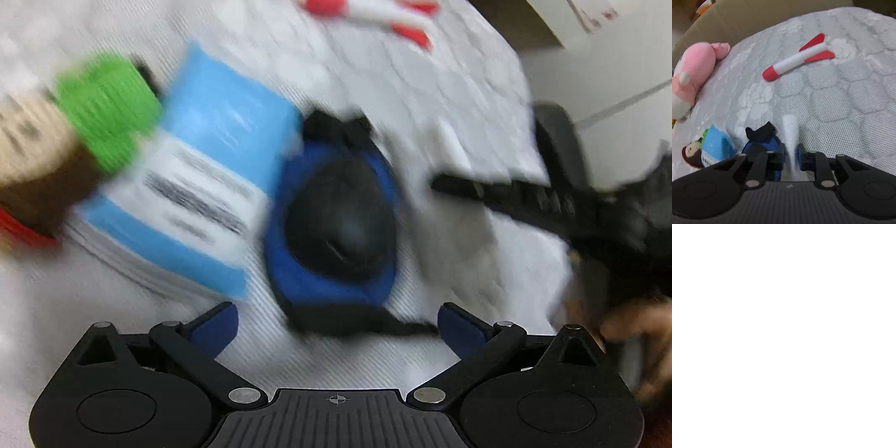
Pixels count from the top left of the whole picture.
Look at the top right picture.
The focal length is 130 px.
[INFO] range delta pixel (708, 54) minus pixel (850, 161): 40.9cm
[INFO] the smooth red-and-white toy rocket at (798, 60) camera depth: 27.9cm
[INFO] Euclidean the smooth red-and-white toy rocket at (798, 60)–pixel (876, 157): 24.9cm
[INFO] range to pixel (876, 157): 13.6cm
